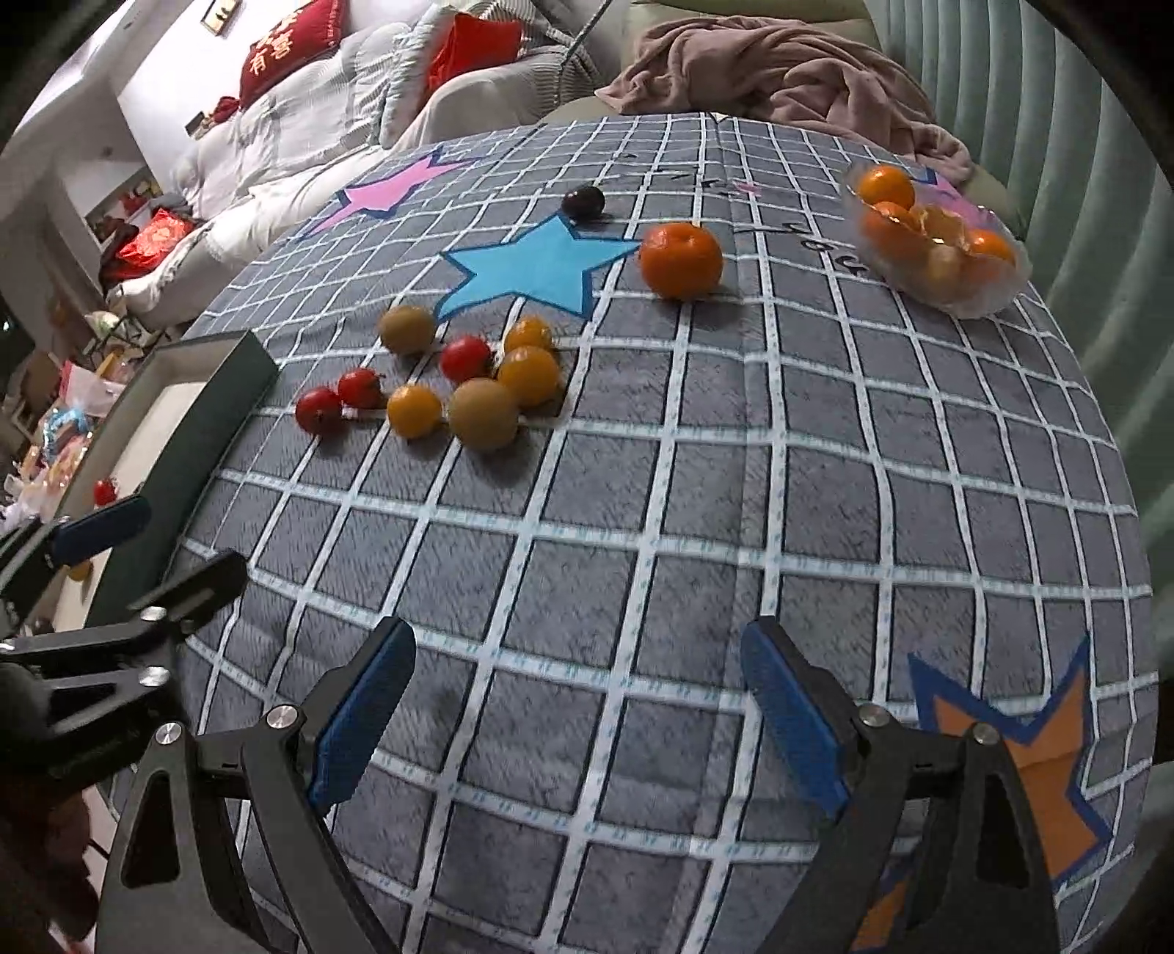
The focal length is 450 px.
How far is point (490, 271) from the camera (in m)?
0.228
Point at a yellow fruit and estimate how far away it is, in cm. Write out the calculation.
Location: (527, 369)
Edges: (511, 350), (550, 398)
Apparent size = sqrt((550 - 511)^2 + (398 - 350)^2) = 62 px
Real size: about 2.3 cm
Depth = focal length * real size / apparent size = 450 * 2.3 / 62 = 16.7 cm
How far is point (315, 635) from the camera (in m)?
0.135
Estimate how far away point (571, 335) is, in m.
0.186
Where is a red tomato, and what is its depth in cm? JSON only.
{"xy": [467, 356], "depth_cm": 17.1}
